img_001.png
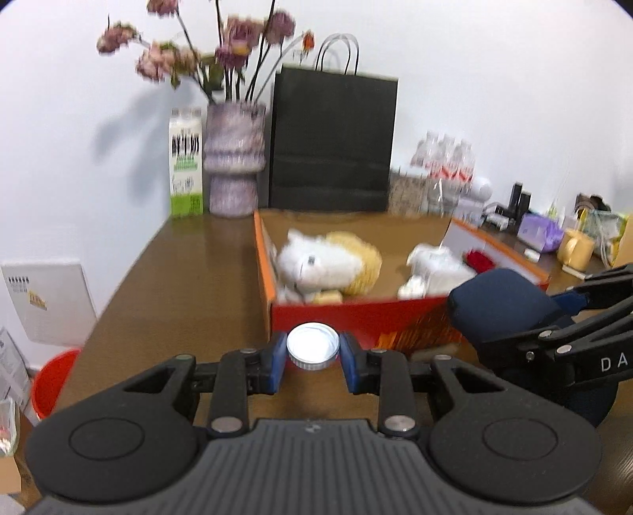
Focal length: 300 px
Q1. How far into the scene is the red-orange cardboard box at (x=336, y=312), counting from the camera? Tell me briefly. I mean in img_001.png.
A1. Roughly 21.3 cm from the viewpoint.

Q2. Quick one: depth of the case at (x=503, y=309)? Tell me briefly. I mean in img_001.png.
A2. It's roughly 16.1 cm from the lens.

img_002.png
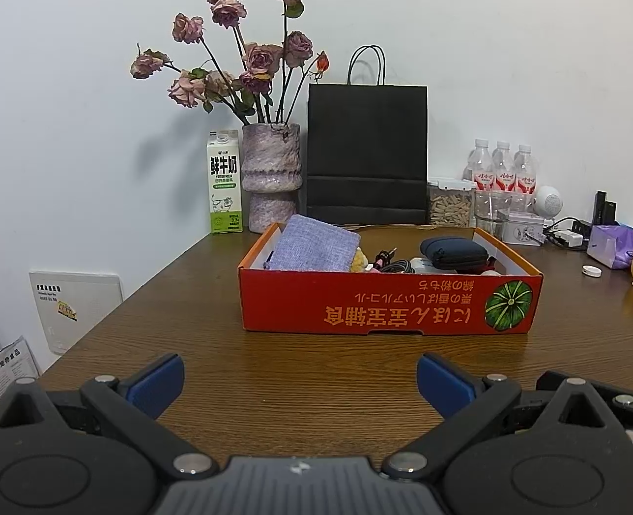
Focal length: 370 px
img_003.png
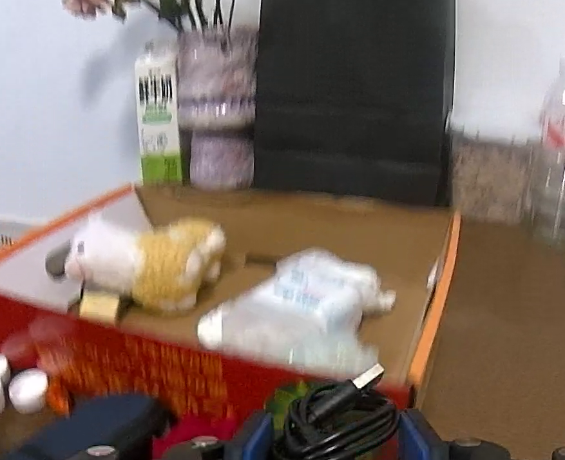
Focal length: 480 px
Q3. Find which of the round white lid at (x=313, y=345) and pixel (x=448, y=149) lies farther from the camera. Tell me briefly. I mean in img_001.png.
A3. Pixel (x=448, y=149) sits farther back.

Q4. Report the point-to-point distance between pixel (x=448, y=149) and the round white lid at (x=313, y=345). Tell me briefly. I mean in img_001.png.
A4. Best guess: 77.5 cm.

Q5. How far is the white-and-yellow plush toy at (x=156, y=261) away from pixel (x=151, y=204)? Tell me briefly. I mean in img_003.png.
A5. The distance is about 15.2 cm.

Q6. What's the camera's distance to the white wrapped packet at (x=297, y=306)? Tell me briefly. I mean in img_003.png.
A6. 29.9 cm.

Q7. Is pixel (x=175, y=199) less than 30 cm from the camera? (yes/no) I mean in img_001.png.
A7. no

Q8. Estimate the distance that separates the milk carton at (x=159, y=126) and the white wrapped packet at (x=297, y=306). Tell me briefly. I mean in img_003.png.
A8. My estimate is 54.0 cm.

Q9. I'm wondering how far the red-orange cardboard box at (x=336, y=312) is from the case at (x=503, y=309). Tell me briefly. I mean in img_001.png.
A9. The distance is about 11.7 cm.

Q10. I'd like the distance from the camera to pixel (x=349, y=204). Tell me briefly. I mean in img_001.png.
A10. About 63.9 cm.

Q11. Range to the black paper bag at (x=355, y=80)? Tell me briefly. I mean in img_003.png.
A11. Maybe 58.0 cm.

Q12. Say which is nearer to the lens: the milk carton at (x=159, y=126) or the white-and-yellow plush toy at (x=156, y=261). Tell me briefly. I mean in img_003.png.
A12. It looks like the white-and-yellow plush toy is nearer.

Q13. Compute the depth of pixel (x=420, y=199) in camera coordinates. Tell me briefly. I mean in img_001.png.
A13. Pixel (x=420, y=199) sits about 67.7 cm away.

